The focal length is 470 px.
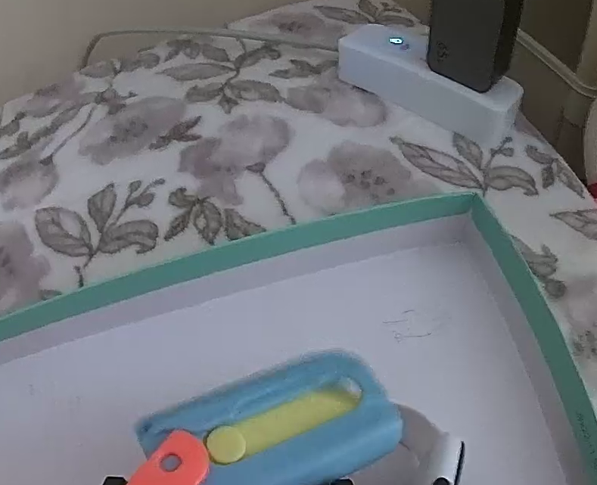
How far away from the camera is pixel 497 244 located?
0.193 m

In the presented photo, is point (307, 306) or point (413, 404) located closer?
point (413, 404)

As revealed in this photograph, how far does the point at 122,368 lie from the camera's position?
18.7 cm

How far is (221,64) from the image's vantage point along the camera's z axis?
338 mm

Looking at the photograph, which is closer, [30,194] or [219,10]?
[30,194]

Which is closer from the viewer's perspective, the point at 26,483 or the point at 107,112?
the point at 26,483

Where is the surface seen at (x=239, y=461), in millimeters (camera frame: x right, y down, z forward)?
(-14, 53, 105)

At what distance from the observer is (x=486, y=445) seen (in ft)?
0.524

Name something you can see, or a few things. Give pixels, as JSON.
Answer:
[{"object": "white band", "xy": [438, 476]}]

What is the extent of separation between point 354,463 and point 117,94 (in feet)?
1.027

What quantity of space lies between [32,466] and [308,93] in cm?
27.1

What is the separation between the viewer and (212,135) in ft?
0.925

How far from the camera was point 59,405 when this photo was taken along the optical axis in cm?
17.7

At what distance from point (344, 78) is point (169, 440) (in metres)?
0.270

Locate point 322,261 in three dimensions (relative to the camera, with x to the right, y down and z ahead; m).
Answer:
(0.011, 0.008, 0.208)

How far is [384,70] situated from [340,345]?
0.605ft

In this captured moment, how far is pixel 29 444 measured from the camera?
166mm

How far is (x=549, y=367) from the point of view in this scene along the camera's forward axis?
0.164 metres
